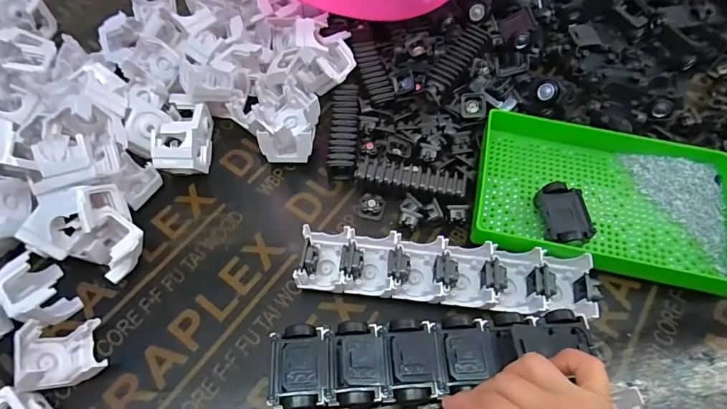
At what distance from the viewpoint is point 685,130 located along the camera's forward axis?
19.44 inches

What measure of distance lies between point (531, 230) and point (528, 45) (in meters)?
0.242

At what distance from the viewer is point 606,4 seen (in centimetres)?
55.7

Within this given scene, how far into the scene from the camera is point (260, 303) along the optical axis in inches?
15.71

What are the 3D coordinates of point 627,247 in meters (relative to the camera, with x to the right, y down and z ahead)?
(0.251, 0.041, 0.410)

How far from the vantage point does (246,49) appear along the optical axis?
494 mm

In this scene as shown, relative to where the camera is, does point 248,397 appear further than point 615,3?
No

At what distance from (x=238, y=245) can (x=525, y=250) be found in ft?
0.898

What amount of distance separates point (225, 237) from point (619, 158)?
42.2cm

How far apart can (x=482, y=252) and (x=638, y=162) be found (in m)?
0.208

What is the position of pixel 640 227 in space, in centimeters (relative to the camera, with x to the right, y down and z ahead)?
(27.0, 2.3, 42.1)

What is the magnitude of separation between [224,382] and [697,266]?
0.440 meters

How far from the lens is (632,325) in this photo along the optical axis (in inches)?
15.23

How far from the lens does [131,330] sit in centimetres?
38.7

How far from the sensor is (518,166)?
0.454 m

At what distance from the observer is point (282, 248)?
1.409ft

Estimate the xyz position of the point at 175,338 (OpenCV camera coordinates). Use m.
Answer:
(-0.167, 0.118, 0.382)

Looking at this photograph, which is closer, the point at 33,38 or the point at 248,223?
the point at 248,223

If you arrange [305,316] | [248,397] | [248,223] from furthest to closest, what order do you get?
[248,223], [305,316], [248,397]

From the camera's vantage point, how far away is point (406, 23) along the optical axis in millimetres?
567

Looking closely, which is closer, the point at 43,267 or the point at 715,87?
the point at 43,267

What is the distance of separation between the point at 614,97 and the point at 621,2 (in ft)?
0.507

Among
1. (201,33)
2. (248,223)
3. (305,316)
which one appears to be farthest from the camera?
(201,33)
